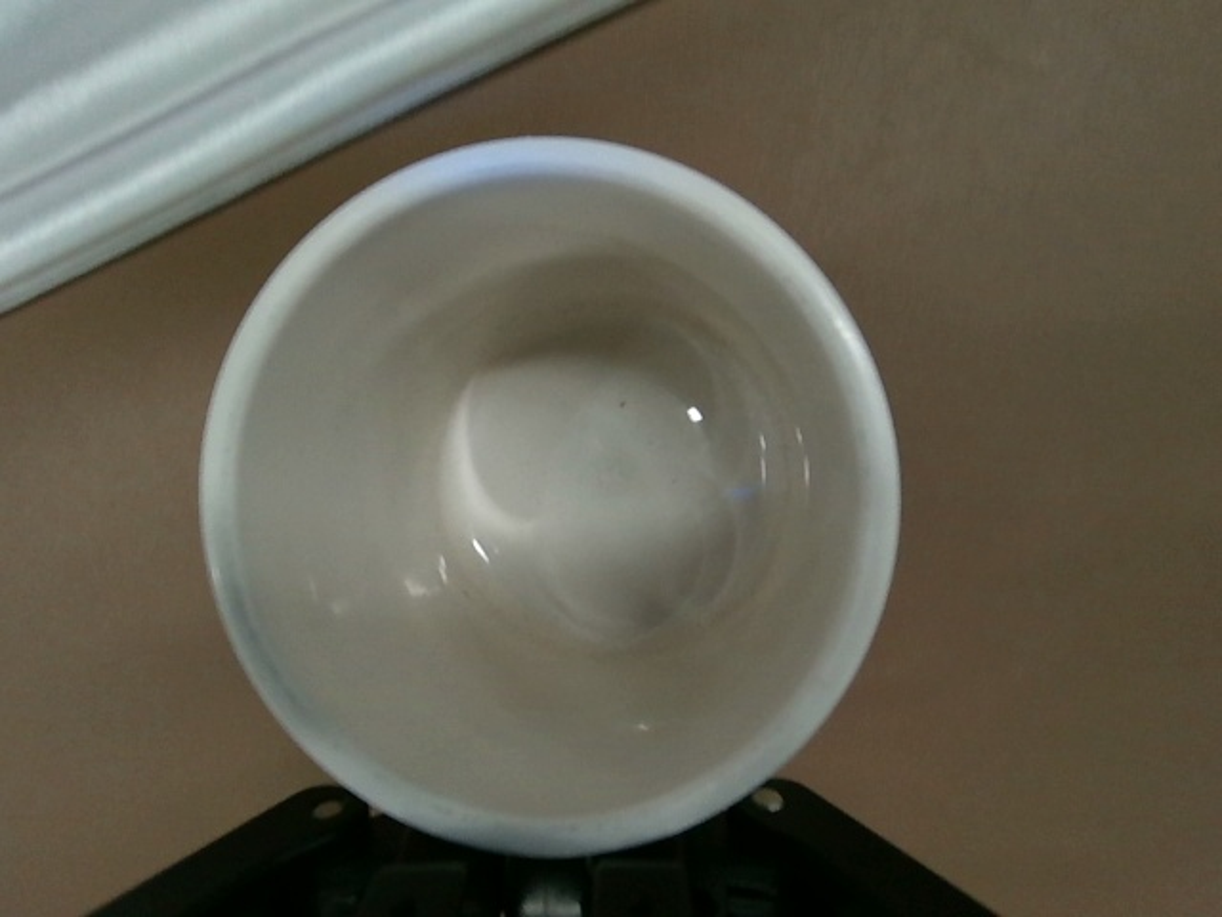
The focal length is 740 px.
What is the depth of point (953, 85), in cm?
18.6
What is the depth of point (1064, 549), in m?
0.20
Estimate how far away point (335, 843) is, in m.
0.10
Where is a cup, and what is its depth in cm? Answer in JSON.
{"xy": [548, 472], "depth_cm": 18.9}
